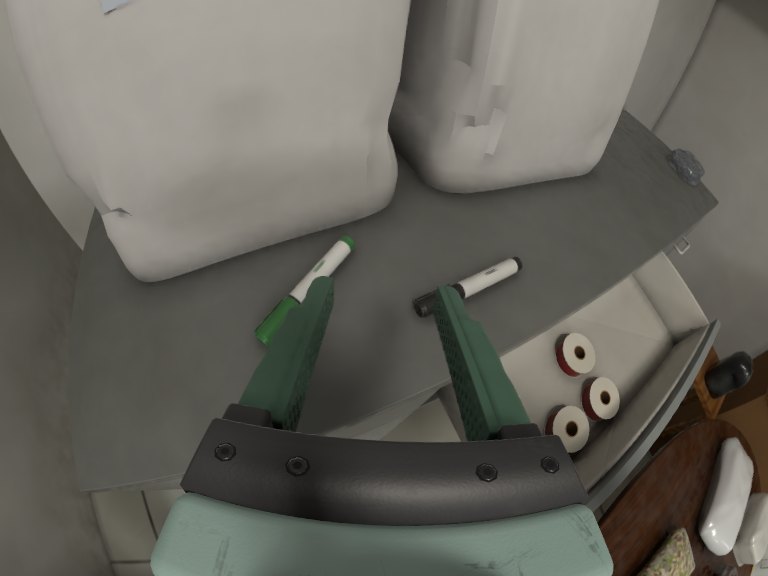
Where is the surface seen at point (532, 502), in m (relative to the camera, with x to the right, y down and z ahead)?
(0.028, 0.041, 0.044)

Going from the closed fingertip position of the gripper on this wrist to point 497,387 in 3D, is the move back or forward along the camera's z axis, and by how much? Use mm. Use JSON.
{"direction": "back", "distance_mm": 77}

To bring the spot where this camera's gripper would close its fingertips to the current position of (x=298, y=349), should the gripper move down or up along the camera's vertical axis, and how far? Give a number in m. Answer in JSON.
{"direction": "down", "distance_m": 0.017}

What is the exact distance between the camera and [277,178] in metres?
0.253

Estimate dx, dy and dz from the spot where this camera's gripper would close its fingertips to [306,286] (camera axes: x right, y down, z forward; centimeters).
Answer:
(-7.1, -0.5, 10.9)

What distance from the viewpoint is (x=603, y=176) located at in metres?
0.496

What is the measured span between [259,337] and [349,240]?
131 millimetres

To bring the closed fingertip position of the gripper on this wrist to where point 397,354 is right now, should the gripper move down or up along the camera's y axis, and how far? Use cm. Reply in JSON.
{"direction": "down", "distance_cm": 5.5}

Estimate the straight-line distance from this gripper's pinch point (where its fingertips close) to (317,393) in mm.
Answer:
125

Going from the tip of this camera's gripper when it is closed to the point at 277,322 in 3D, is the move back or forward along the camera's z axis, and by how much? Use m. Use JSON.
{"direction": "forward", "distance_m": 0.087}

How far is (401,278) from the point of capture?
31.2 cm

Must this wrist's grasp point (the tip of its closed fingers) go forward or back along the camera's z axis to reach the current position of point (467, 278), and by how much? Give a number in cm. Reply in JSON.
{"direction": "forward", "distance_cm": 13.5}

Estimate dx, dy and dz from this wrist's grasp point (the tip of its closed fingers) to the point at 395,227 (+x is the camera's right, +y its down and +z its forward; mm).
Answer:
(13, -73, 180)

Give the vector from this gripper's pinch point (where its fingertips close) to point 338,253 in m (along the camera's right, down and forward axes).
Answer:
(-0.045, -0.038, 0.133)

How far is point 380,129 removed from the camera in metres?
0.271

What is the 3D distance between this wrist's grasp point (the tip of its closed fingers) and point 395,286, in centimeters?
13.9

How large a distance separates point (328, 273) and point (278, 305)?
5.7 cm

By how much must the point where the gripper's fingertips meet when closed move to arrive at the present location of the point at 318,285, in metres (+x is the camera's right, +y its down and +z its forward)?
(-0.033, -0.005, -0.018)

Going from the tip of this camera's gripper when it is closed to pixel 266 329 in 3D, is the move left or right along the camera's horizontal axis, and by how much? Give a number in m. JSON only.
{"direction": "left", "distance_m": 0.100}
